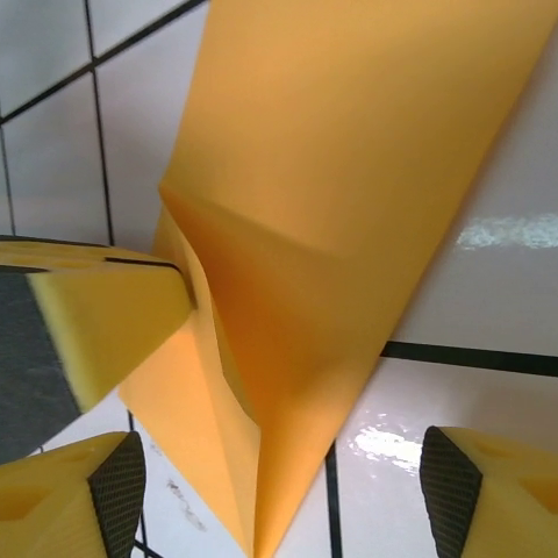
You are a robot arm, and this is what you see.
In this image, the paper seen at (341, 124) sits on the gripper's right.
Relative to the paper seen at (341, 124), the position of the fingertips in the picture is lower.
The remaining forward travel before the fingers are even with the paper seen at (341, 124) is 46 mm.
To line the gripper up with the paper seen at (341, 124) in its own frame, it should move 14 mm to the right and 58 mm up.
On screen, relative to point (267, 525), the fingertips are higher.
